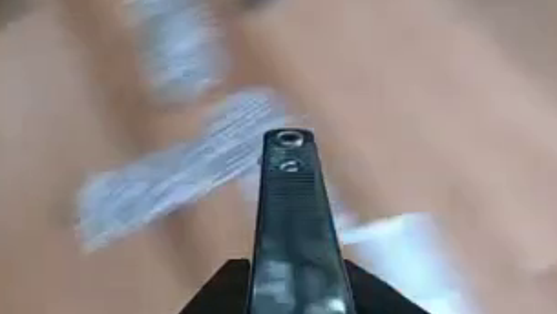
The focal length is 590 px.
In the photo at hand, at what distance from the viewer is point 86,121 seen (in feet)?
0.843

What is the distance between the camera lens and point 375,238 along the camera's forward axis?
0.239m

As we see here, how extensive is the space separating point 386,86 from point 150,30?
0.119 meters

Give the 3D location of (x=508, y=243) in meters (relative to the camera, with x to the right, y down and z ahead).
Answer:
(0.093, 0.035, 0.246)

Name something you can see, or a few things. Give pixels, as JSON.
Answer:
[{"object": "shiny metal nail clipper", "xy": [294, 289]}]

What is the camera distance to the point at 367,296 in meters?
0.087

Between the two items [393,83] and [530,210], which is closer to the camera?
[530,210]

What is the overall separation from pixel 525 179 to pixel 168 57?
6.69 inches

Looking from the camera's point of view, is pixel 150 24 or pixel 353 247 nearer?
pixel 353 247

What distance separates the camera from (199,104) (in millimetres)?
269

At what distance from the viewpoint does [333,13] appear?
0.316 meters

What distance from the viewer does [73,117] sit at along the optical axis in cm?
25.7

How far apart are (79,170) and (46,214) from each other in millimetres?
24

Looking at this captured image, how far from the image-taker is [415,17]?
1.057 ft

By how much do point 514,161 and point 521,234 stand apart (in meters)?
0.038

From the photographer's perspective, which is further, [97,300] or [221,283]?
[97,300]

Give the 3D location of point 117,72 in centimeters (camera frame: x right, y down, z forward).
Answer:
(-7.6, -4.0, 27.6)

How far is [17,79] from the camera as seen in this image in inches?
10.48
